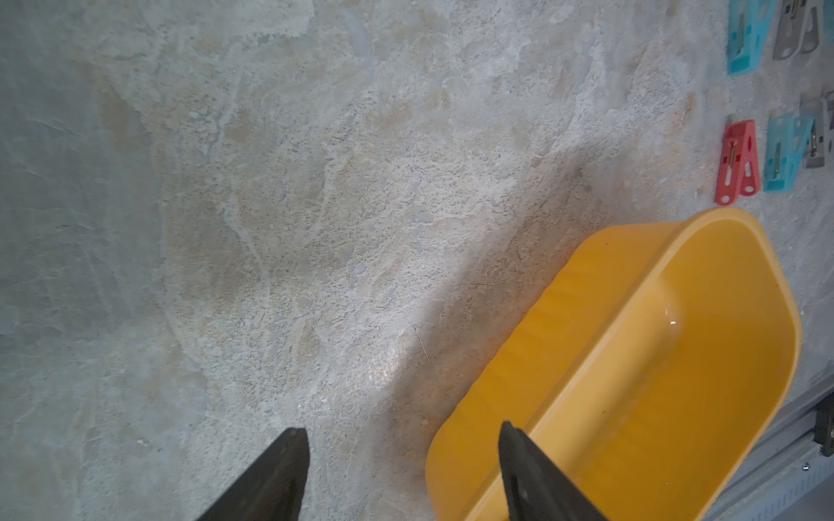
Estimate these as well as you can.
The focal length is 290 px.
The distance from the gripper fingertips to the red clothespin at column 739, row 179 is what?
(A) 30.3 centimeters
(B) 60.8 centimeters
(A) 30.3 centimeters

Looking at this frame, should the TCP go left to align with the teal clothespin at column 748, row 26?
(A) Yes
(B) No
(B) No

For the gripper to line up with the teal clothespin at column 748, row 26, what vertical move in the gripper's own frame is needed?
(A) down 13.8 centimeters
(B) up 13.8 centimeters
(B) up 13.8 centimeters

How far in the gripper's pointing direction does the teal clothespin at column 748, row 26 lie beyond the fingertips?
(A) 11.6 centimeters
(B) 19.1 centimeters
(B) 19.1 centimeters

